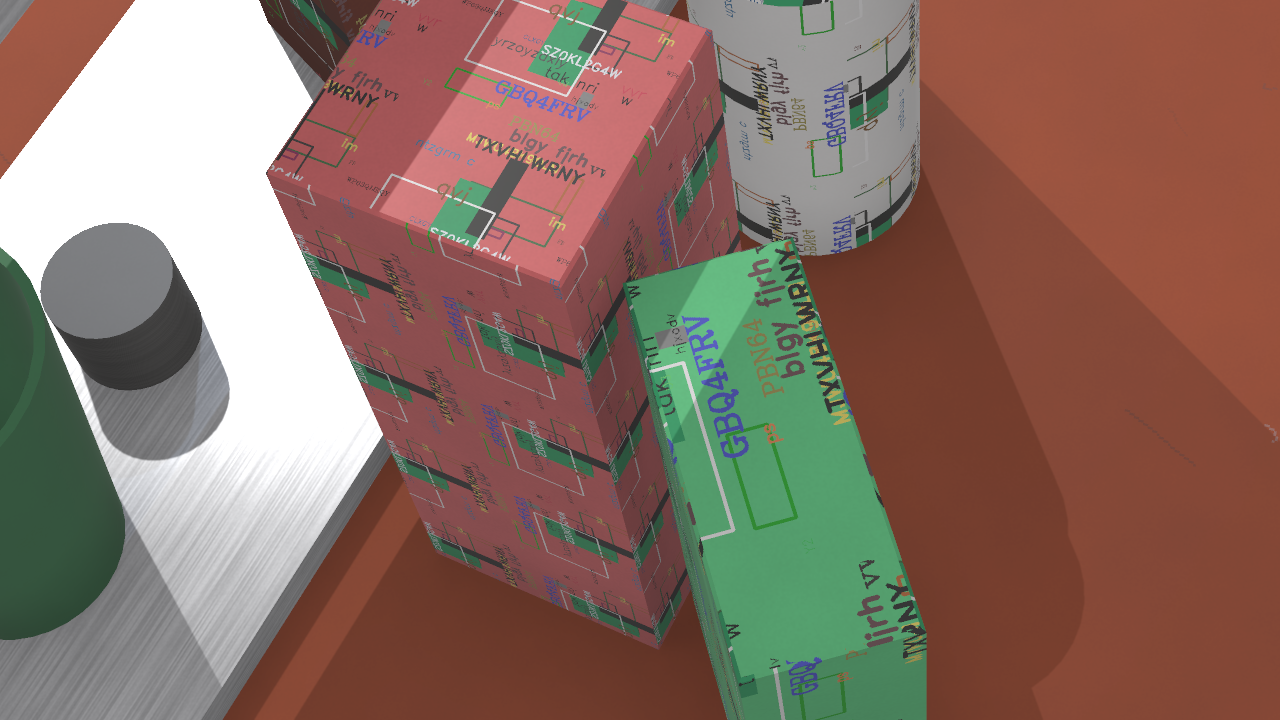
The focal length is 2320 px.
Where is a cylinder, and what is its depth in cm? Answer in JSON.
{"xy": [121, 306], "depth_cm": 66.6}
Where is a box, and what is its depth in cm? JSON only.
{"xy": [514, 270], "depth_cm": 47.5}
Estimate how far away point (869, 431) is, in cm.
66.9
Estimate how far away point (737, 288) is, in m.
0.49
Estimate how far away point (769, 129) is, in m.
0.64
